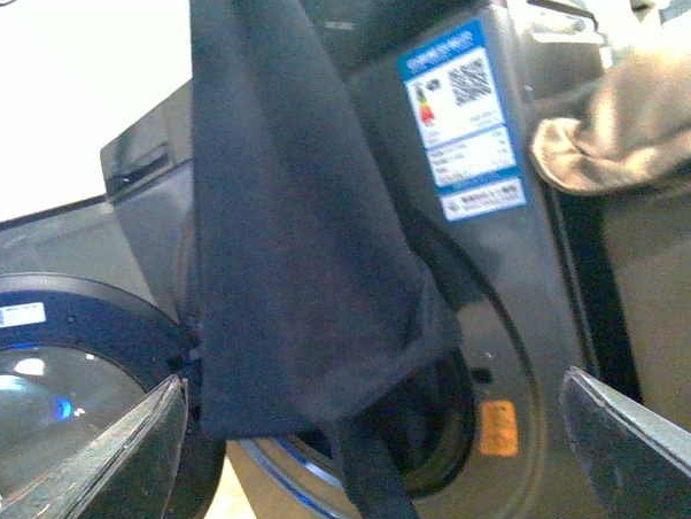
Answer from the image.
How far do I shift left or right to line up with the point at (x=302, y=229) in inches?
0.9 left

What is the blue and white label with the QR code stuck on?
The front of a grey washing machine

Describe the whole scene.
The view is tilted and shows two front-loading washing machines with round doors, with a large dark cloth hanging in front of them. The machine on the right has a blue and white label and an orange sticker, and a beige cloth is at the upper right. Two dark gripper fingers reach in from the lower corners.

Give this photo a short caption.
Dark cloth in front of two washing machines

